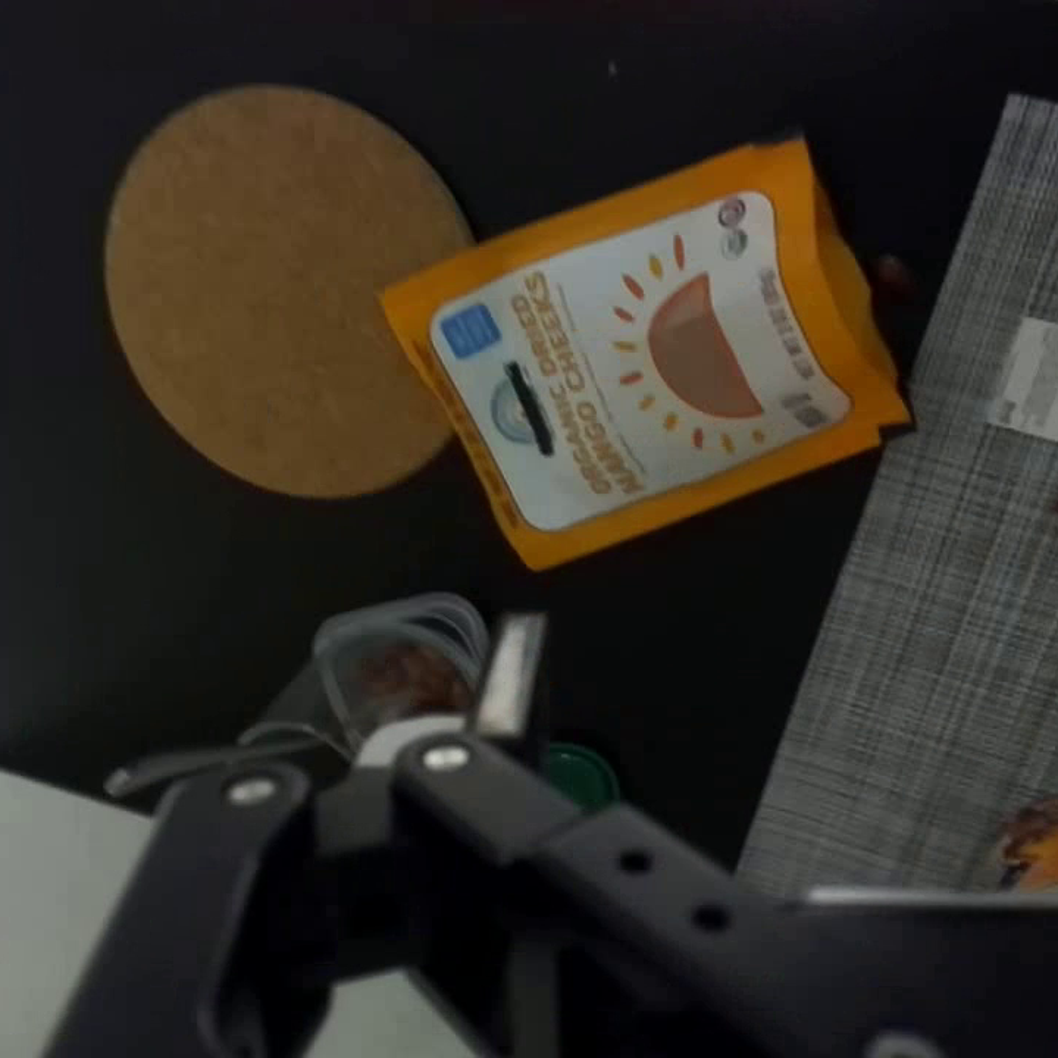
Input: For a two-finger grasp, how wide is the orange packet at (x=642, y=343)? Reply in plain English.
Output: Measured across, the orange packet at (x=642, y=343) comes to 18.4 cm.
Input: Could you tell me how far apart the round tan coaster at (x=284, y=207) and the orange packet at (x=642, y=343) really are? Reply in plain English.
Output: distance from the round tan coaster at (x=284, y=207) to the orange packet at (x=642, y=343) is roughly 16.8 cm
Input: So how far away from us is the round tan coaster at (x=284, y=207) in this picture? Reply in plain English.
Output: The round tan coaster at (x=284, y=207) lies at roughly 45.7 cm from the camera.
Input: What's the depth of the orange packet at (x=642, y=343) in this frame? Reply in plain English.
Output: The camera sees the orange packet at (x=642, y=343) at a depth of 42.1 cm.
